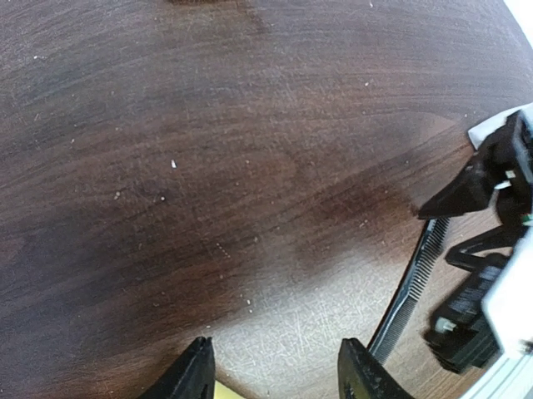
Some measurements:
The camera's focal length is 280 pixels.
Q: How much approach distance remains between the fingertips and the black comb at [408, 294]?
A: 0.085m.
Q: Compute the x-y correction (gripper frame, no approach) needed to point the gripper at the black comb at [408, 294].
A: 0.101m to the right, 0.052m down.
